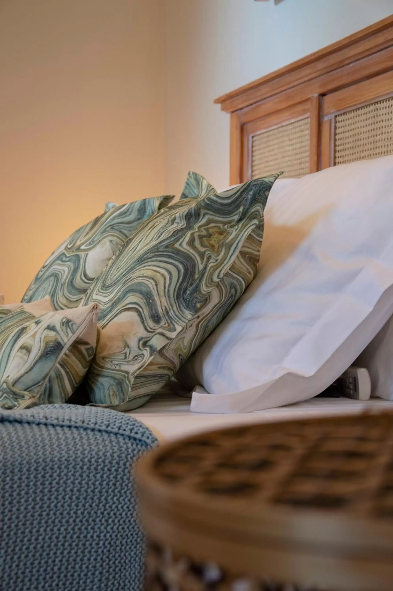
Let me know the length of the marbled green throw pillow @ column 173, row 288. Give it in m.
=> 0.470
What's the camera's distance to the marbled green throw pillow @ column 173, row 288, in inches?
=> 61.7
